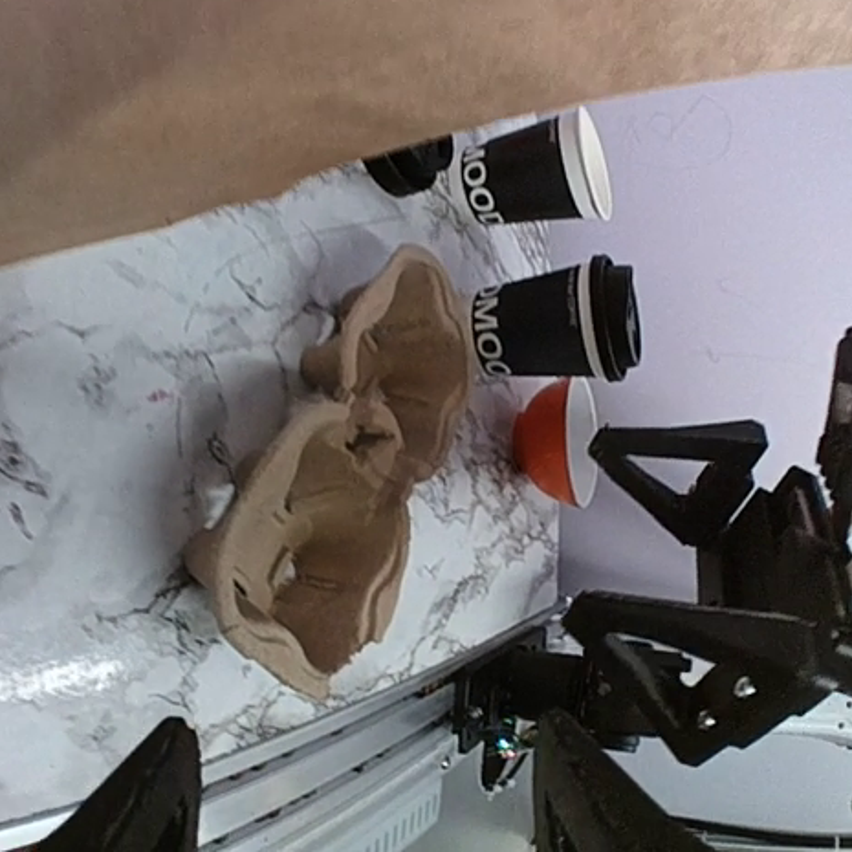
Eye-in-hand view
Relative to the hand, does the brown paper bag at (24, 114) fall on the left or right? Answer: left
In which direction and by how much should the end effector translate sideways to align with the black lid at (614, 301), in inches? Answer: right 6.3
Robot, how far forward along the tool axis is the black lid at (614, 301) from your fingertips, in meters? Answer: 0.304
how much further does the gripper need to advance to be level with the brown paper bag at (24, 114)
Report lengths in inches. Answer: 1.0
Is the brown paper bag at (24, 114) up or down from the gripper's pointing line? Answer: up
